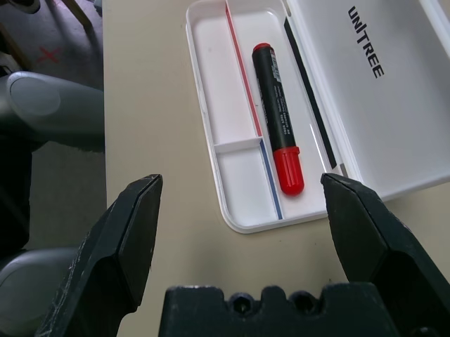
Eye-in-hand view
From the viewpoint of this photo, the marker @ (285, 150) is 19.5cm away.
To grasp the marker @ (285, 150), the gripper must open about 1.7cm.
